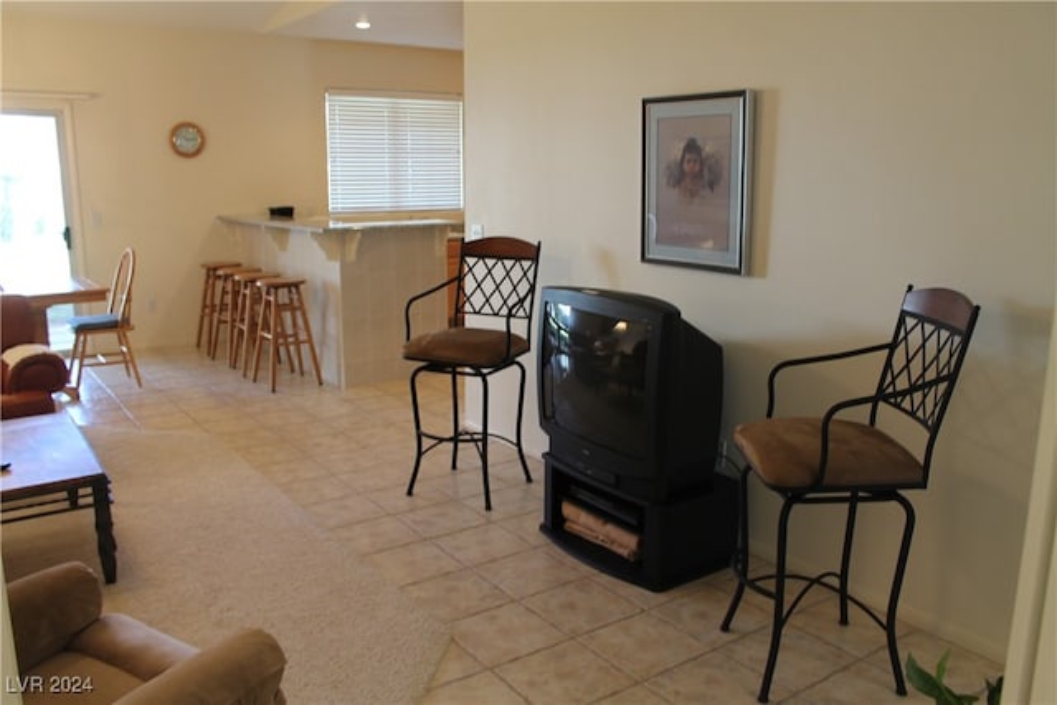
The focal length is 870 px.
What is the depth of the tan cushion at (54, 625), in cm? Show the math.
Opposite edges: (12, 630), (103, 598)
Real size ≈ 20.6 cm
Size in pixels = √((103 − 12)² + (630 − 598)²) = 96 px
Distance = focal length × real size ÷ size in pixels = 870 × 20.6 ÷ 96 = 186.7 cm
